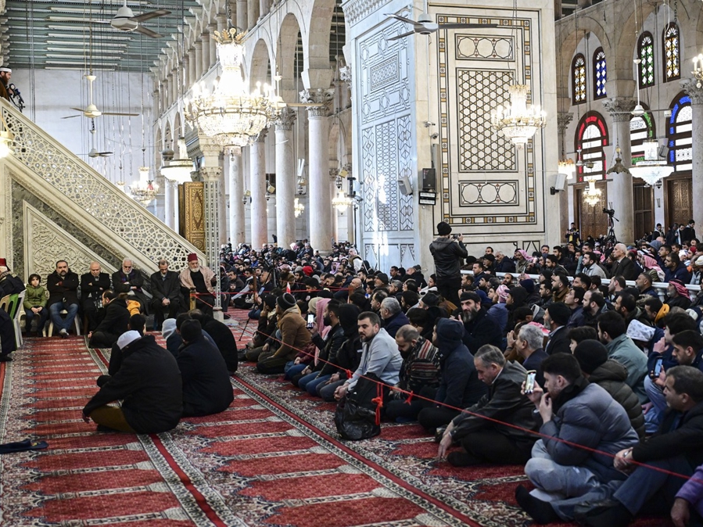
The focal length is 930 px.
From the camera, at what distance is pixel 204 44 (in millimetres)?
23897

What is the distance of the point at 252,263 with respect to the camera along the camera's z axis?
16580 millimetres

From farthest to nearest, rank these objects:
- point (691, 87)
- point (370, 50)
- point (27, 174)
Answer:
point (691, 87)
point (370, 50)
point (27, 174)

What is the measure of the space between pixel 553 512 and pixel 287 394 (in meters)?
3.22

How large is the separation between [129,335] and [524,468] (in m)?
2.35

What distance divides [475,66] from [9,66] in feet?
79.0

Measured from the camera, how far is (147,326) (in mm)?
10899

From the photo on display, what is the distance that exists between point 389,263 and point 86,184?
3977 mm

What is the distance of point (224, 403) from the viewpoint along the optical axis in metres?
5.64

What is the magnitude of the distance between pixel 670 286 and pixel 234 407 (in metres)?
3.39

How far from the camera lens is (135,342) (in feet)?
16.6

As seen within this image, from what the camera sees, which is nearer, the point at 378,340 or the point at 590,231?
the point at 378,340

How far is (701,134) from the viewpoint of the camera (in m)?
16.6

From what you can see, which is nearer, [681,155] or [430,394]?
[430,394]

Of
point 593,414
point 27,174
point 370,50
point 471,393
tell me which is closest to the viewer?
point 593,414

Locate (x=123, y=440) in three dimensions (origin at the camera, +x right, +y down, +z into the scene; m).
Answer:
(-1.20, 0.94, 4.91)

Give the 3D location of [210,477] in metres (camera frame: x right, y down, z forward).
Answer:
(-0.62, 0.95, 4.11)

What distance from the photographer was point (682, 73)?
18.3 meters

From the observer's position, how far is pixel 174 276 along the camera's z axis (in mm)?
10504

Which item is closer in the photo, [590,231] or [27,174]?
[27,174]

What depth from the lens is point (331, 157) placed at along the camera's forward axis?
27319 mm

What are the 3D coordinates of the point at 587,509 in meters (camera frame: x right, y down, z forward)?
(0.83, 0.86, 3.25)

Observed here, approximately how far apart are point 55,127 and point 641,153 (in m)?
20.1
